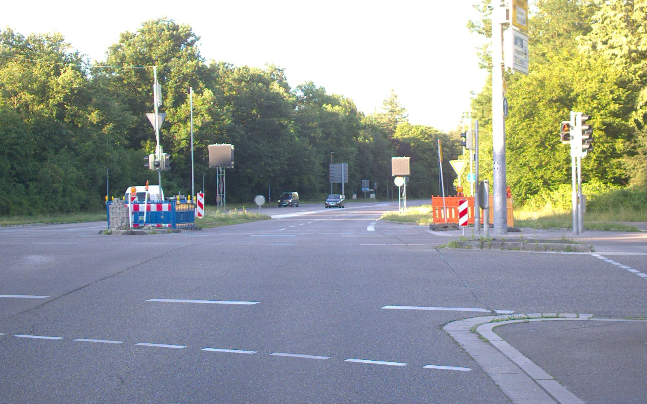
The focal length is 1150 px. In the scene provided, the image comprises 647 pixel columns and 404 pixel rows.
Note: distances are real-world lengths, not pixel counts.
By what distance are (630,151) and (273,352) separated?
5221 centimetres

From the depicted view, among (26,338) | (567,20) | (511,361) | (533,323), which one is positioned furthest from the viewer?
(567,20)

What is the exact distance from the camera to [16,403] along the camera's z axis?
25.7 feet

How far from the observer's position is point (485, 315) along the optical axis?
12.6 m

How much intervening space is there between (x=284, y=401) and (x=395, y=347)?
252 centimetres

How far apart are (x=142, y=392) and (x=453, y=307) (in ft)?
19.0

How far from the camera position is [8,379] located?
29.1 feet

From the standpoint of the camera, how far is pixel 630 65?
62.7 metres

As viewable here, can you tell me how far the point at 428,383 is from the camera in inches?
337

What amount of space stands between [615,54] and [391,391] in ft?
186

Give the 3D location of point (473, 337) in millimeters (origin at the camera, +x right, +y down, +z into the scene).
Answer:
(1469, 1337, 11133)

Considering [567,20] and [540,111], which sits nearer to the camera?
[540,111]

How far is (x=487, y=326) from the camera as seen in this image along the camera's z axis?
11.9 m

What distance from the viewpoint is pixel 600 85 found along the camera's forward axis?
199 ft

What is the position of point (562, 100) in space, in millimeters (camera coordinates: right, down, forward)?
(12951, -5200, 61947)

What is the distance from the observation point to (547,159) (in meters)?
59.8

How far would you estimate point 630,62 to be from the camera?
63046 millimetres

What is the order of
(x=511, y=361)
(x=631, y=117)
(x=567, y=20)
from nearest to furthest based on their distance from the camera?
1. (x=511, y=361)
2. (x=631, y=117)
3. (x=567, y=20)

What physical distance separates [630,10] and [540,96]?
381 inches

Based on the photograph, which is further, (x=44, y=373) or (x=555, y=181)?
(x=555, y=181)

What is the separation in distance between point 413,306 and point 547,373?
4491 millimetres

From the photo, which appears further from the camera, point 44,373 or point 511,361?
point 511,361

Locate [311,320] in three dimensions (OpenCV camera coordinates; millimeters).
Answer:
(-106, 1308, 12439)
